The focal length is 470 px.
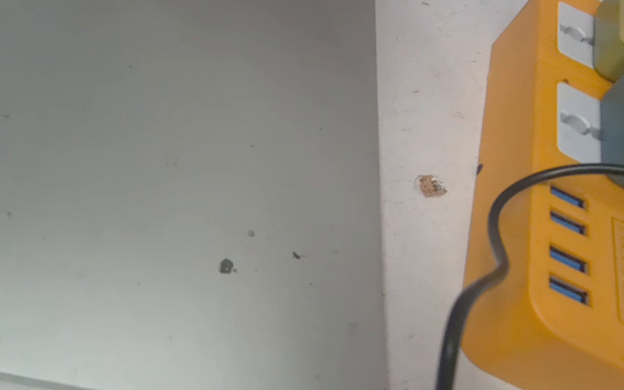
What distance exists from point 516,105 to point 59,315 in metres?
0.174

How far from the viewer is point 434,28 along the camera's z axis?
0.810 ft

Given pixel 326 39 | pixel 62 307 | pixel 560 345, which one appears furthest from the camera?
pixel 326 39

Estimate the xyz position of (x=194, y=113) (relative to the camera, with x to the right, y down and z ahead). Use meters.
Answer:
(-0.041, -0.026, 0.156)

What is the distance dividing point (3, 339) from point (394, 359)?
0.347 feet

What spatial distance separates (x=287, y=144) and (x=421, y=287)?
6.1 cm

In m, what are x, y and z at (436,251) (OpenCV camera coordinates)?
(0.040, 0.018, 0.169)

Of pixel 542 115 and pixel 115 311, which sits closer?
pixel 115 311

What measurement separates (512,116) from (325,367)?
0.392 feet

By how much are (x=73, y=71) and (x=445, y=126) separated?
5.74 inches

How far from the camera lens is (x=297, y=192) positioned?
15.4 cm

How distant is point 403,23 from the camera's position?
241 millimetres

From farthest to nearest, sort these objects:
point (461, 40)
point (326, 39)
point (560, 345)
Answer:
1. point (461, 40)
2. point (326, 39)
3. point (560, 345)

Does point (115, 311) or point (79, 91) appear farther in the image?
point (79, 91)

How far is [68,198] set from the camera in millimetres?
121

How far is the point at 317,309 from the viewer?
0.134 meters

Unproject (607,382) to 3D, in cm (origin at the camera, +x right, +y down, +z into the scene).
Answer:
(7.6, 4.7, 14.1)

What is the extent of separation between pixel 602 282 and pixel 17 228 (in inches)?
6.32

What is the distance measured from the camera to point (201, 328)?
117 millimetres

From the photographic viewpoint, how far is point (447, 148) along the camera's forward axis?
0.200 meters

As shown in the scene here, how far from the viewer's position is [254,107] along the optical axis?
16.8 cm

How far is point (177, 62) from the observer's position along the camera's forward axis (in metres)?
0.165

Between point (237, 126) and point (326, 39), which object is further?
point (326, 39)
